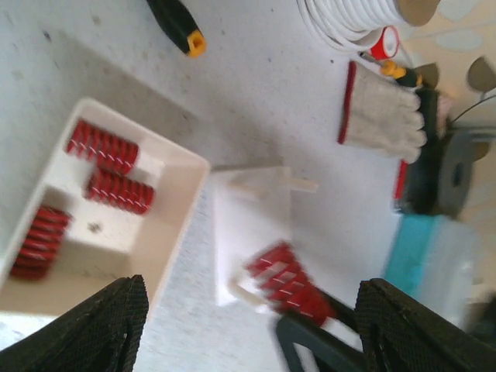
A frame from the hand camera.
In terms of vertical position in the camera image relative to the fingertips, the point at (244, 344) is further down.
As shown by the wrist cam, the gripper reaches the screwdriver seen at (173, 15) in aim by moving up.
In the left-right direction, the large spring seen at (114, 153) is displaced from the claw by 11.6 cm left.
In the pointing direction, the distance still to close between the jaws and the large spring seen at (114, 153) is 16.2 cm.
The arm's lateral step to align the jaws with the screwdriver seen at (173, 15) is 7.5 cm left.
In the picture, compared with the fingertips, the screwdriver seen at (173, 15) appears higher.
